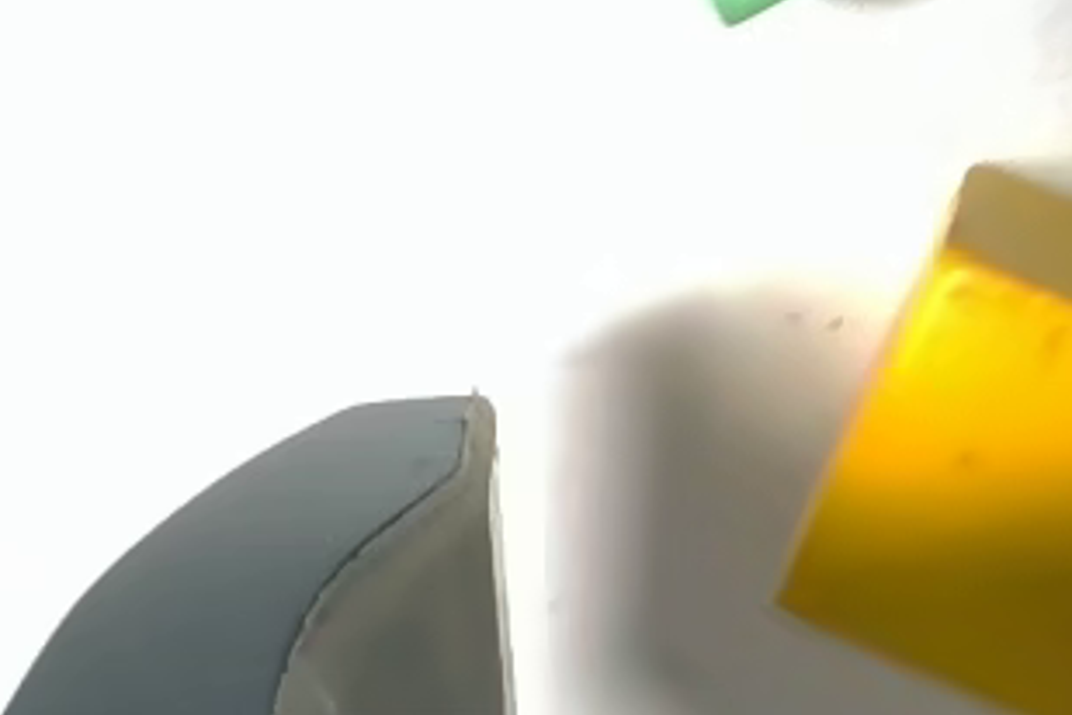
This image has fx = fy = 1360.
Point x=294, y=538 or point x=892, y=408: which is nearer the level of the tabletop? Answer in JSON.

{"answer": "point x=892, y=408"}

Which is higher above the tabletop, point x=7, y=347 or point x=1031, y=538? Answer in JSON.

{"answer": "point x=1031, y=538"}

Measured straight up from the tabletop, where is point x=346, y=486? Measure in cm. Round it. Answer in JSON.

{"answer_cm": 8}

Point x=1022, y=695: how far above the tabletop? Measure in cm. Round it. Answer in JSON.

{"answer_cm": 4}

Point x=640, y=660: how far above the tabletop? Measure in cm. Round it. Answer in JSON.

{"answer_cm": 0}

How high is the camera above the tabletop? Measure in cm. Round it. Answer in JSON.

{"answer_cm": 16}

